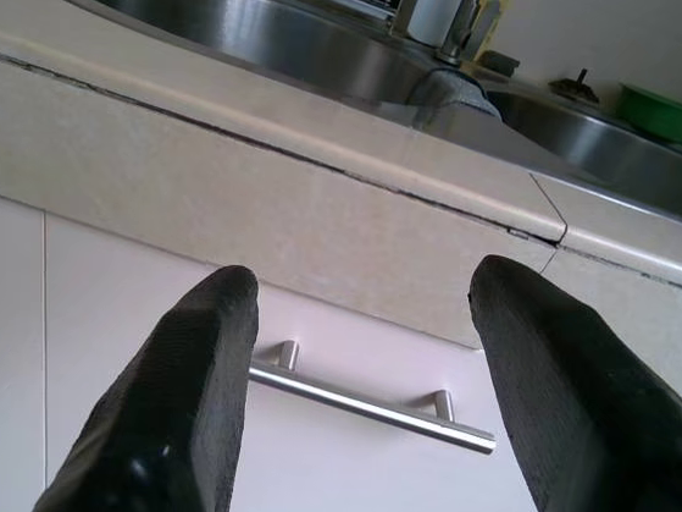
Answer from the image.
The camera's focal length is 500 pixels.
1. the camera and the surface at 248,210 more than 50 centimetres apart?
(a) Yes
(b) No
(b) No
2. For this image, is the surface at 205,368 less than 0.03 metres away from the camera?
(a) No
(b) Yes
(a) No
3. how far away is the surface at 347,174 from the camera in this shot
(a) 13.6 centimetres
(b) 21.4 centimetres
(b) 21.4 centimetres
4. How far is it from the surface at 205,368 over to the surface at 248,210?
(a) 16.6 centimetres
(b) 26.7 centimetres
(a) 16.6 centimetres
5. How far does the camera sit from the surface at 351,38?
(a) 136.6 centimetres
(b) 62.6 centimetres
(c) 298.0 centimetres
(b) 62.6 centimetres
